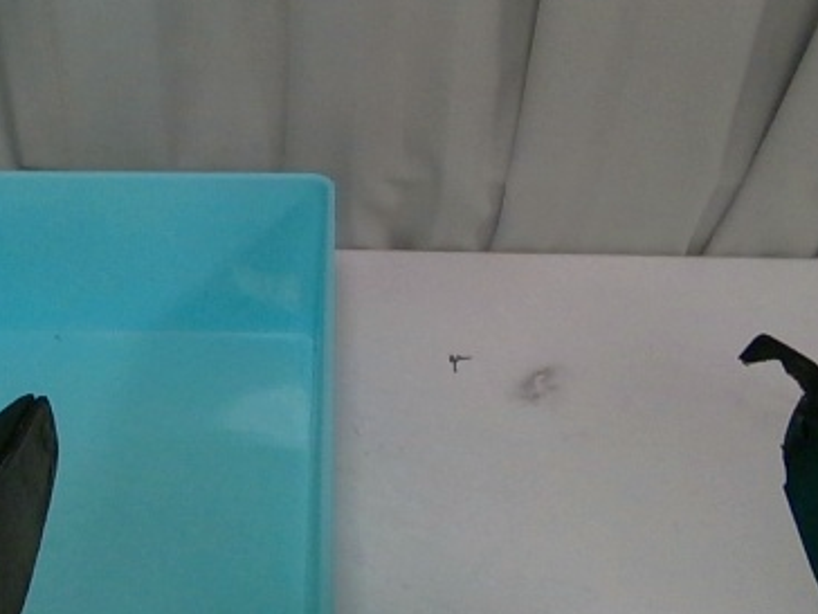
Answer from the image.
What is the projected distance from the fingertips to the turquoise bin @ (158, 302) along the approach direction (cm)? 34.0 cm
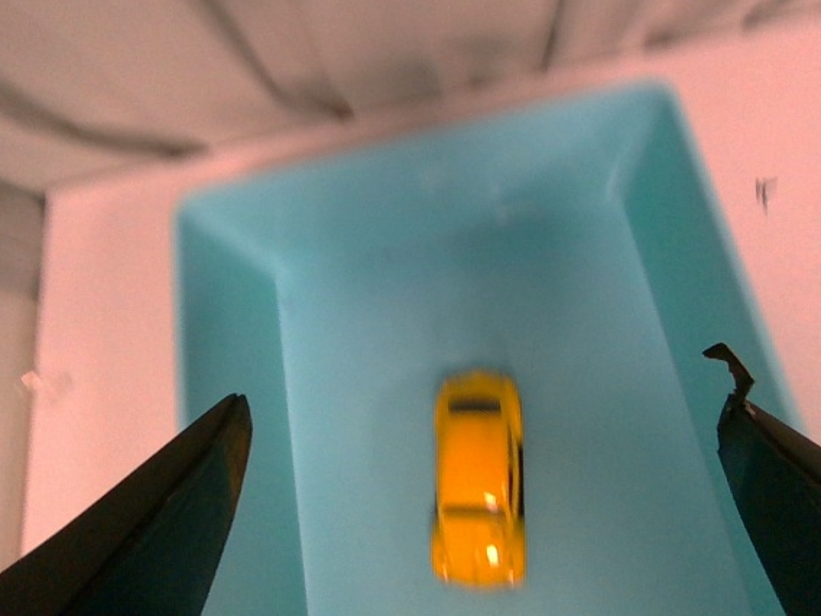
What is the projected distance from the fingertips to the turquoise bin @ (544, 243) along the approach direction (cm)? 24.0 cm
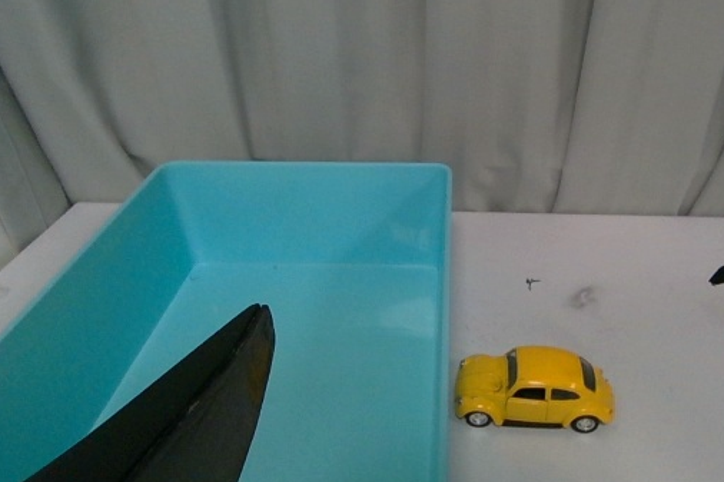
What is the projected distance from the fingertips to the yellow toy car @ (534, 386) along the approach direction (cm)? 17.3 cm
